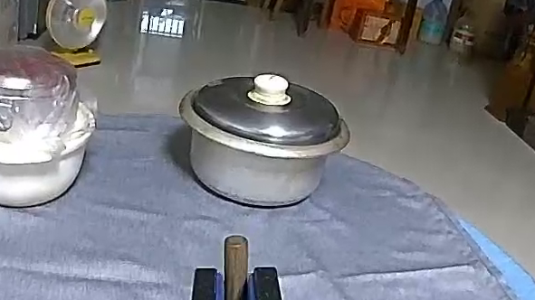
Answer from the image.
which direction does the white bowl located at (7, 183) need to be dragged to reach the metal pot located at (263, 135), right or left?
Right
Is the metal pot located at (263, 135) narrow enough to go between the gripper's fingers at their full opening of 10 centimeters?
No
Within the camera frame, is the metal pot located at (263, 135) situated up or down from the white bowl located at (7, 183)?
Up
